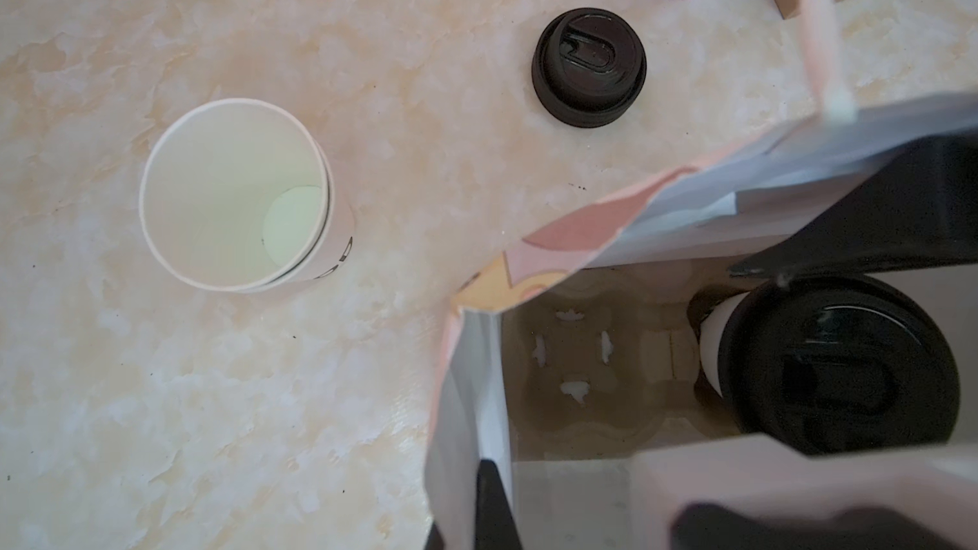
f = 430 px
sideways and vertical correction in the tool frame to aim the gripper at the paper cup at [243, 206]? The in-plane displacement from the gripper axis to the paper cup at [243, 206] amounts to 5.8 inches to the left and 1.0 inches down.
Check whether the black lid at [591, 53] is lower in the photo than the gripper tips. No.
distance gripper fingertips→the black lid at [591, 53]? The Euclidean distance from the gripper fingertips to the black lid at [591, 53] is 12.2 inches.
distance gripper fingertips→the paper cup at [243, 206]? The Euclidean distance from the gripper fingertips to the paper cup at [243, 206] is 9.7 inches.
